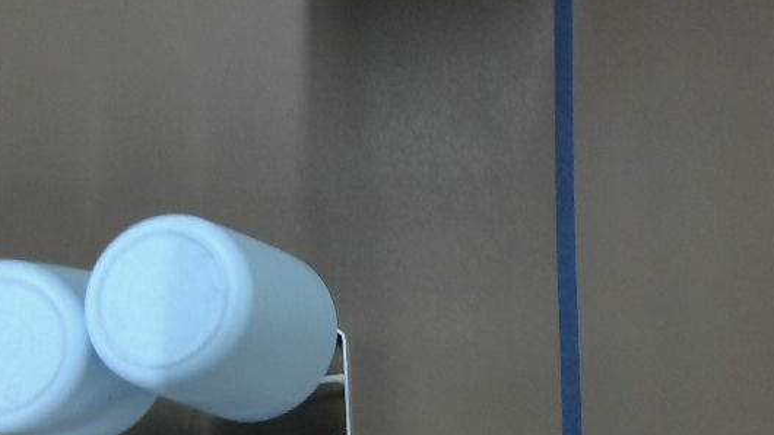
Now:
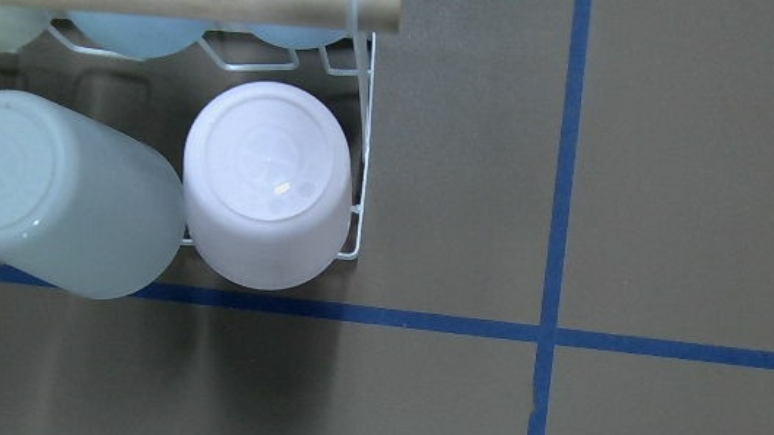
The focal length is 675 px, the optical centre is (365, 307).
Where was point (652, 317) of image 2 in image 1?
out of view
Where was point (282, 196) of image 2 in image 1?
out of view
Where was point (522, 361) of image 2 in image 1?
out of view
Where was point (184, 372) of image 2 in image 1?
out of view
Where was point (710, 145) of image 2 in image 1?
[733, 407]
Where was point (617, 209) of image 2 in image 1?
out of view
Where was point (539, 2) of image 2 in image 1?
[517, 270]
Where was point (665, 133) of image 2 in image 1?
[679, 399]
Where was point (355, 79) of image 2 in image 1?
[330, 379]
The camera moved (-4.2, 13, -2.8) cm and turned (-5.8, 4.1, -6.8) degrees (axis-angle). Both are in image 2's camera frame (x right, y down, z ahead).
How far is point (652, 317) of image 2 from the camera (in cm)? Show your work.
Same point in image 1: out of view, so can't triangulate
Estimated depth ≈ 38.8 cm
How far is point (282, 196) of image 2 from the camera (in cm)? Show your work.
Same point in image 1: out of view, so can't triangulate
Estimated depth ≈ 23.3 cm
